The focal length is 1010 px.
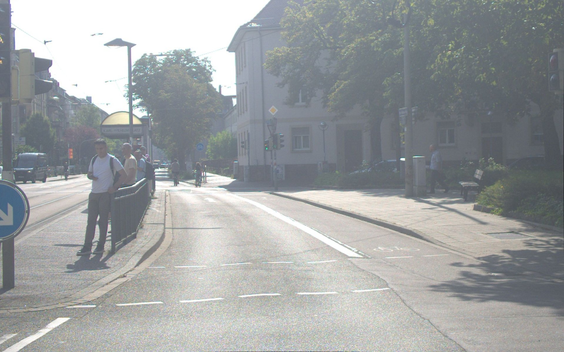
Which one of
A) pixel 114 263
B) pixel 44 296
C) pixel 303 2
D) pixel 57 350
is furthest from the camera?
pixel 303 2

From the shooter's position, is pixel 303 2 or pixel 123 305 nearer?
pixel 123 305

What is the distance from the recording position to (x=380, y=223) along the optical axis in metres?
24.0

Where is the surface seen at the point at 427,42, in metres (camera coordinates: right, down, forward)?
(5.65, -4.95, 38.49)

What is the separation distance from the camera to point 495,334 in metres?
8.67

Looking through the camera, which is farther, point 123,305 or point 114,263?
point 114,263

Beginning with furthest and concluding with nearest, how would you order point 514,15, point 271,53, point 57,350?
point 271,53
point 514,15
point 57,350

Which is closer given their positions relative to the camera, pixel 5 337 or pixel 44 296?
pixel 5 337

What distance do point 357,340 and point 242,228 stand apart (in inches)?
555

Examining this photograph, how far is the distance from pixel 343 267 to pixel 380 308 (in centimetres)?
438

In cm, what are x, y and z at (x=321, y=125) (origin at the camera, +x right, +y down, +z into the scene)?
(275, -306, 6626)

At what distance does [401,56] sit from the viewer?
4078 centimetres

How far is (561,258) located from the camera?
15.5 m

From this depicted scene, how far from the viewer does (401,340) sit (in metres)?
8.48

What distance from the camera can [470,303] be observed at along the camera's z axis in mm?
10555

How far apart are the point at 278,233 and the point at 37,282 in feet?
30.4

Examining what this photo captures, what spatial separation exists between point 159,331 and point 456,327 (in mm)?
2664

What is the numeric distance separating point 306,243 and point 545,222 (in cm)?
515

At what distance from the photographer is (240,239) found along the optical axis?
19480 mm

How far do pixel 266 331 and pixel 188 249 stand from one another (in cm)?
872

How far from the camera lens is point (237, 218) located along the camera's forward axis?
2650 cm

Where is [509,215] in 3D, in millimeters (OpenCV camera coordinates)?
(5173, 957, 22682)

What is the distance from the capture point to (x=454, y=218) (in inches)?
909
